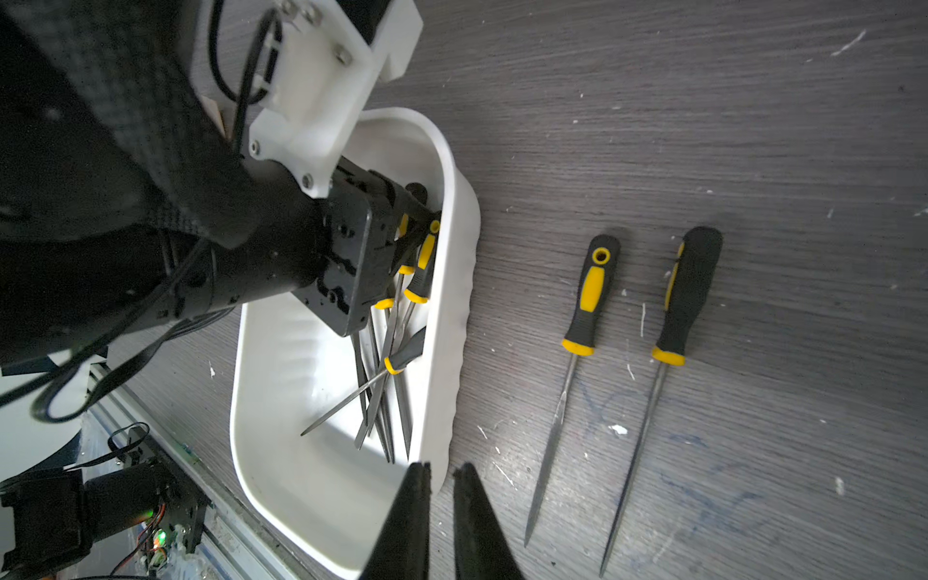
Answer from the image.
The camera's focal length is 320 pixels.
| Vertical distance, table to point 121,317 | 164 millimeters |
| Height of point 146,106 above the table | 177 millimeters |
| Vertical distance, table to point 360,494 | 19 millimeters |
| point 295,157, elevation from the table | 114 millimeters |
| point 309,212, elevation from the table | 108 millimeters |
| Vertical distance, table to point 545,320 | 0 millimeters |
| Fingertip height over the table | 114 millimeters |
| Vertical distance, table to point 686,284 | 16 millimeters |
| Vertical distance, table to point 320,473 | 25 millimeters |
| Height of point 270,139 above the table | 117 millimeters |
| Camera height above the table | 199 millimeters |
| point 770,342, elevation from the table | 0 millimeters |
